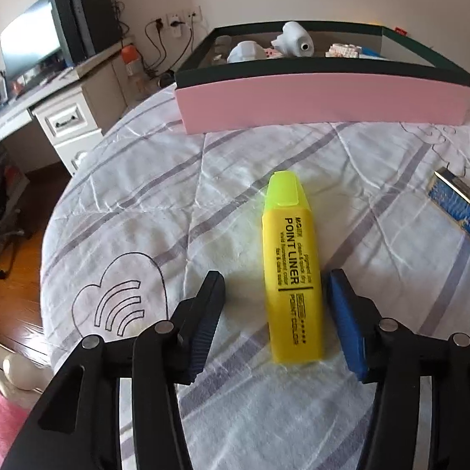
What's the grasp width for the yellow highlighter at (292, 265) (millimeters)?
23
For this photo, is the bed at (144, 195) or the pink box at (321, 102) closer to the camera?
bed
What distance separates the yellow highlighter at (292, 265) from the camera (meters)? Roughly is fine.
0.10
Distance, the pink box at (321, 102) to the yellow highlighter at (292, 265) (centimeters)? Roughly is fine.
15
